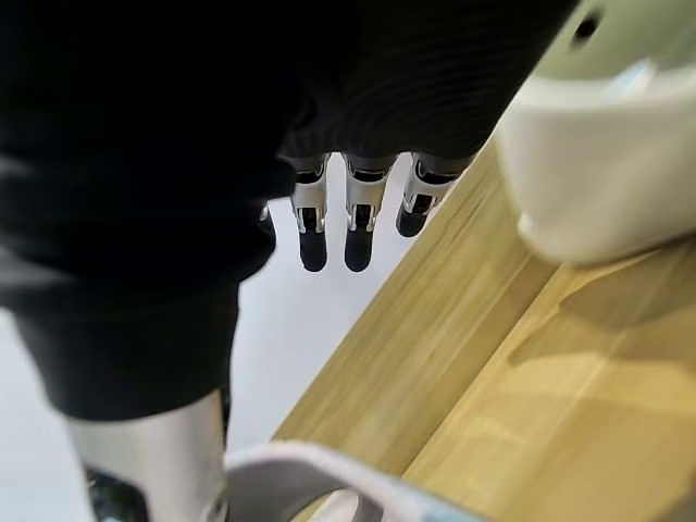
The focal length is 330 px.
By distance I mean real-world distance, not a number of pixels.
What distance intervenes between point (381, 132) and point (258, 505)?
0.334 ft

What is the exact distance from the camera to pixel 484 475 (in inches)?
4.78

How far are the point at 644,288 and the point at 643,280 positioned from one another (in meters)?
0.020

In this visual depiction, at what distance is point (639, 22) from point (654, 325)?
10.2 centimetres

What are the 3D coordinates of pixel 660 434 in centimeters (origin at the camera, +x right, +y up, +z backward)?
(8.1, -4.1, -8.1)

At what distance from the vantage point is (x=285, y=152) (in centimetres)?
6.6

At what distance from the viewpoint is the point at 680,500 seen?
0.067 m

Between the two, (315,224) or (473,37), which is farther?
(315,224)

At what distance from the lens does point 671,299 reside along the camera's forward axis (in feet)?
0.352

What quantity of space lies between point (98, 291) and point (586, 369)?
14.3cm

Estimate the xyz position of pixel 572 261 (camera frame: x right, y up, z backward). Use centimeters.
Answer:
(11.6, 0.6, -16.3)

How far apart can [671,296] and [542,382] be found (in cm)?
5.2

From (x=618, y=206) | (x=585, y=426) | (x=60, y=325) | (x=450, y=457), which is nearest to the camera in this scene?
(x=60, y=325)

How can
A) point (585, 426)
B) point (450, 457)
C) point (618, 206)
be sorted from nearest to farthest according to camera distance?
point (585, 426) < point (618, 206) < point (450, 457)

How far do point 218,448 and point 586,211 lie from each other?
0.514 ft

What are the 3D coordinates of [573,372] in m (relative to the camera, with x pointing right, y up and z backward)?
(0.085, -0.036, -0.119)

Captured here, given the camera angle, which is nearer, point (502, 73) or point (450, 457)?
point (502, 73)

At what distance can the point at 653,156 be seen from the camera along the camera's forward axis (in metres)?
0.103

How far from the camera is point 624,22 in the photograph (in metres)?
0.106

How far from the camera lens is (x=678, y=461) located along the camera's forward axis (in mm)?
73

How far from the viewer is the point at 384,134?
6.8 centimetres

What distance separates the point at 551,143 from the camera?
11.8 centimetres

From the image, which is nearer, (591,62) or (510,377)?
(591,62)
